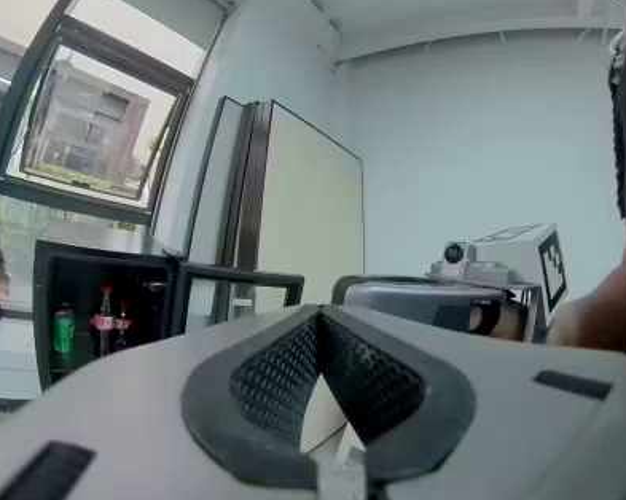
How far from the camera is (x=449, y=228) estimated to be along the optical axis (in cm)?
128.2

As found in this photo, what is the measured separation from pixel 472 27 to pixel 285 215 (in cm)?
176.9

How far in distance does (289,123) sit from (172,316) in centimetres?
95.7

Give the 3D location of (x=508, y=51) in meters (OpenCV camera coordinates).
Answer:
(1.319, -1.229, 0.953)

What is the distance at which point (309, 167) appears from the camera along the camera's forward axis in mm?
1184

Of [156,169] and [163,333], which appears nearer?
[163,333]

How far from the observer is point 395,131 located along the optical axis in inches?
57.54

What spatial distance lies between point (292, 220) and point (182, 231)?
55.5 centimetres

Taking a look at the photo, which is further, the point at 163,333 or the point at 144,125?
the point at 144,125

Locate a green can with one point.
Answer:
(64, 335)

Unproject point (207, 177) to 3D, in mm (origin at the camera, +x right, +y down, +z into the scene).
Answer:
(-518, -338, 1081)

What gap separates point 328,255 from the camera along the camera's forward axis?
130.5cm

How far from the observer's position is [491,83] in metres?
1.058

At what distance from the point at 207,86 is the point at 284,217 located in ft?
2.819

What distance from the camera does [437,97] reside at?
4.178 ft

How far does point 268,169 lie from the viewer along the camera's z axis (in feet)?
3.207

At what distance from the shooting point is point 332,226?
132.7cm

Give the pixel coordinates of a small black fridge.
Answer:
(110, 301)
